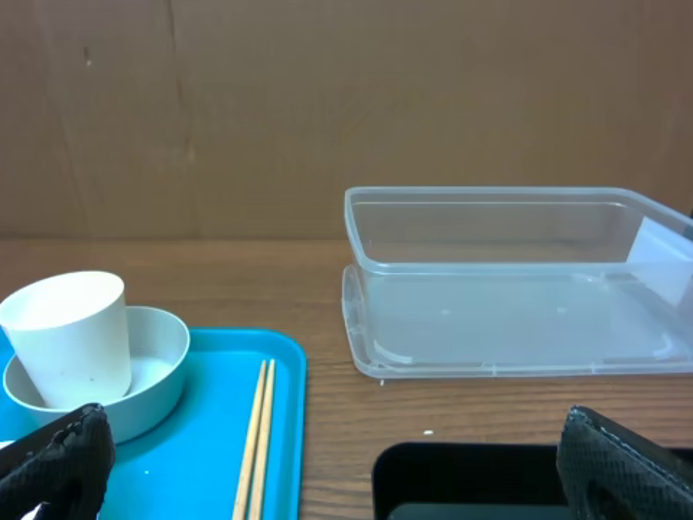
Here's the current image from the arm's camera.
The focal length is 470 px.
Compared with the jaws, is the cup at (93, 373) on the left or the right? left
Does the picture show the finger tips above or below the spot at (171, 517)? above
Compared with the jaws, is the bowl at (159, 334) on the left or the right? left
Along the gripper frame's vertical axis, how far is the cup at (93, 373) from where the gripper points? down: 126 mm
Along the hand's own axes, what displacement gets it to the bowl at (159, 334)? left: 143 mm / down: 143 mm / forward: 247 mm
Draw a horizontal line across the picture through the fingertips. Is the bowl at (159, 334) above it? yes
